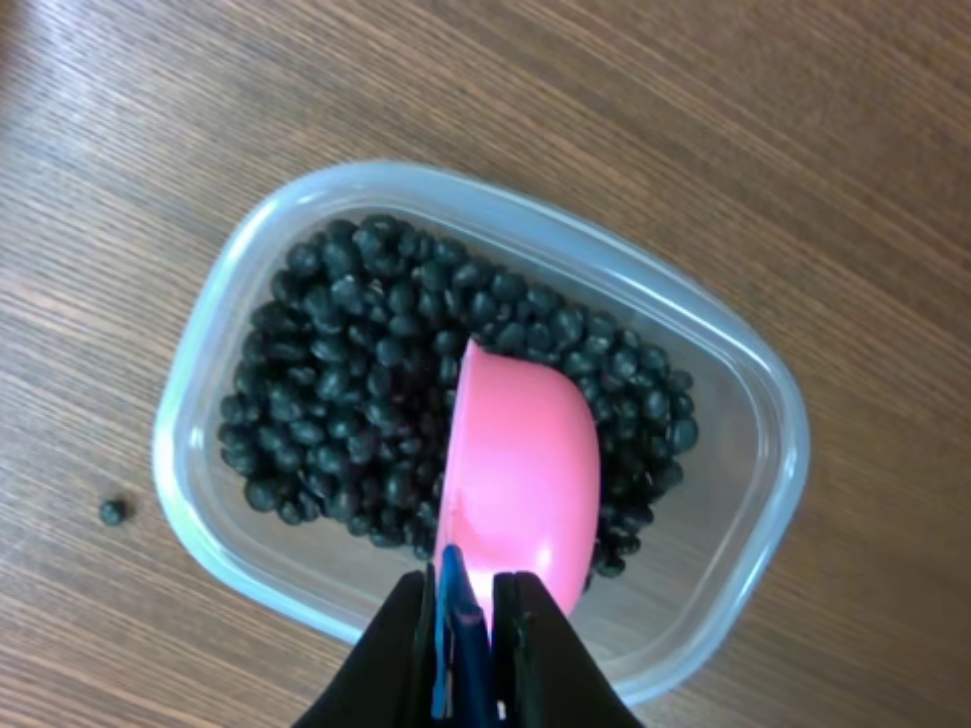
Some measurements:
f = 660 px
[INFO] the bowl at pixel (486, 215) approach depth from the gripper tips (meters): 0.084
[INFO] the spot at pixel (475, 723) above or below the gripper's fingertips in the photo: below
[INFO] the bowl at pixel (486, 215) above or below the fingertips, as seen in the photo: above
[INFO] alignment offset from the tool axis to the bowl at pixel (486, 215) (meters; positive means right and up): (0.003, 0.038)
